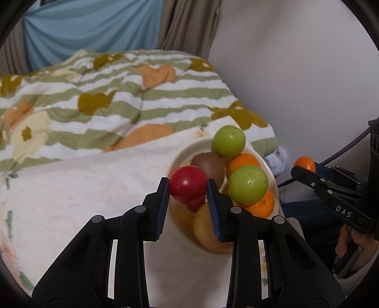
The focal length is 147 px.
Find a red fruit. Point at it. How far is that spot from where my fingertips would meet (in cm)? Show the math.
Where the fingertips would meet: at (188, 183), depth ~ 13.1 cm
Red fruit: at (187, 187), depth ~ 10.6 cm
Ahead = object depth - fingertip depth = 10.6 - 13.1 = -2.5 cm
Right of the fingertips ~ 0.0 cm
Down from the fingertips ~ -0.3 cm
Total distance = sqrt(ahead**2 + right**2 + down**2) = sqrt((-2.5)**2 + 0.0**2 + (-0.3)**2) = 2.5 cm
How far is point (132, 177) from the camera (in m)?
0.218
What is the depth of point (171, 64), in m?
0.767
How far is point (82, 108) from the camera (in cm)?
45.8
